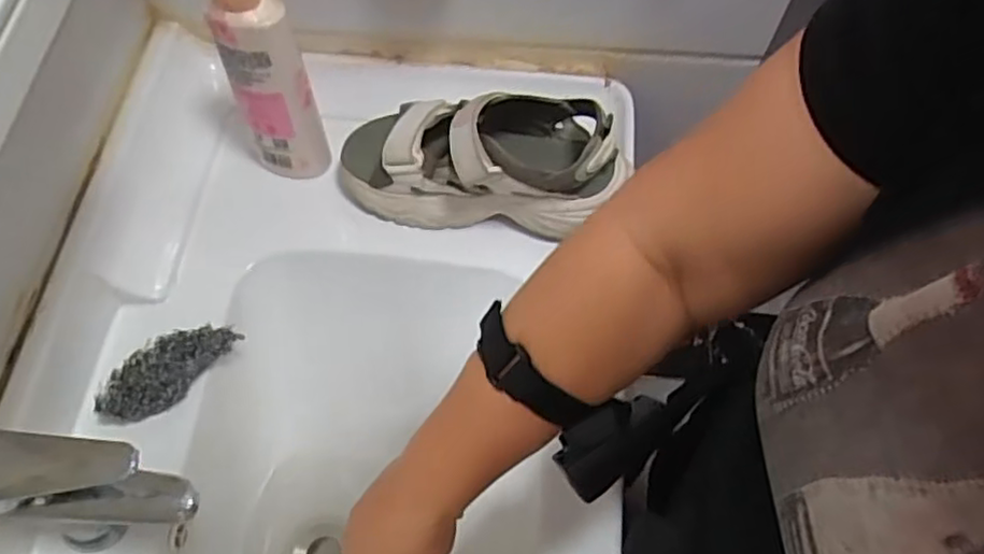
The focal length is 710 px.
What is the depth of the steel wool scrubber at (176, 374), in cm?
56.3
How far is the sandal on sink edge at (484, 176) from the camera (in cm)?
61.0
